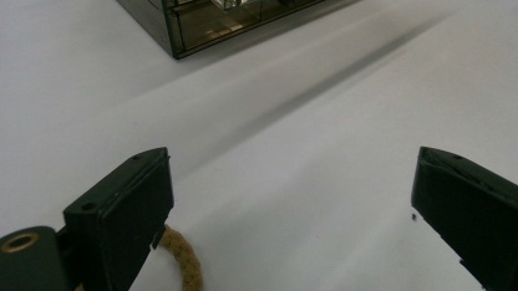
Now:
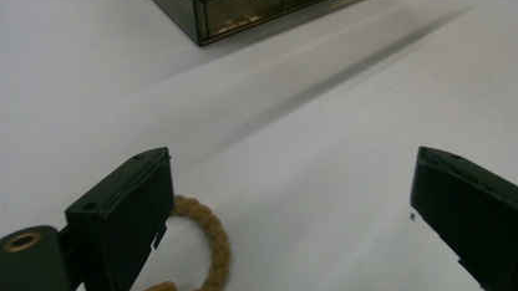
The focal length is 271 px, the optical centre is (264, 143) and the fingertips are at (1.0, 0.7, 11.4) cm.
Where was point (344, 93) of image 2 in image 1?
[326, 103]
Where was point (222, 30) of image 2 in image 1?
[198, 42]
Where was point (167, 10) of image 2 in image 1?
[142, 23]
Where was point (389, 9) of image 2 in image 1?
[369, 16]
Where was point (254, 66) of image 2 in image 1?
[233, 78]
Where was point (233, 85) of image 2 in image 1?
[210, 98]
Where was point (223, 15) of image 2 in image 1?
[200, 26]
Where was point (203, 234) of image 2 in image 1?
[173, 262]
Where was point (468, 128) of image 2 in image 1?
[453, 135]
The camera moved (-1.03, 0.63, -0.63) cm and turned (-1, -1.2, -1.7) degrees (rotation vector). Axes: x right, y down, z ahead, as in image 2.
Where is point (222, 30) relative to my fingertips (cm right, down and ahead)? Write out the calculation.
Match in image 1: (198, 42)
Lens distortion: small
Corrected for the turn = (198, 42) rotated by (1, 1.2, 1.7) degrees = (207, 35)
Disparity in x = 207 - 222 = -15 px
Pixels from centre = 207 - 264 = -57 px
Depth = (focal length * move right - pixels from centre * move ahead) / disparity = (271 * (-1.03) - (-57) * (-0.63)) / (-15) = (-279.13 - 35.91) / (-15) = -315.04 / (-15) = 21.0 cm
Right of the camera = (x - centre x) * depth / focal length = (222 - 264) * 21.0 / 271 = -3.3 cm
Down from the camera = (y - centre y) * depth / focal length = (30 - 143) * 21.0 / 271 = -8.8 cm
Offset = (right, down, depth) - fingertips = (-3.3, -8.8, 21.0) - (1.0, 0.7, 11.4) = (-4.3, -9.5, 9.6) cm
If I closed now, would that point be between the fingertips? no
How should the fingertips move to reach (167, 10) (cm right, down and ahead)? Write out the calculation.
Match in image 1: (142, 23)
Lens distortion: small
Corrected for the turn = (142, 23) rotated by (1, 1.2, 1.7) degrees = (151, 15)
Disparity in x = 151 - 167 = -16 px
Pixels from centre = 151 - 264 = -113 px
Depth = (focal length * move right - pixels from centre * move ahead) / disparity = (271 * (-1.03) - (-113) * (-0.63)) / (-16) = (-279.13 - 71.19) / (-16) = -350.32 / (-16) = 21.9 cm
Right of the camera = (x - centre x) * depth / focal length = (167 - 264) * 21.9 / 271 = -7.8 cm
Down from the camera = (y - centre y) * depth / focal length = (10 - 143) * 21.9 / 271 = -10.7 cm
Offset = (right, down, depth) - fingertips = (-7.8, -10.7, 21.9) - (1.0, 0.7, 11.4) = (-8.8, -11.4, 10.5) cm
If I closed now, would that point be between the fingertips? no
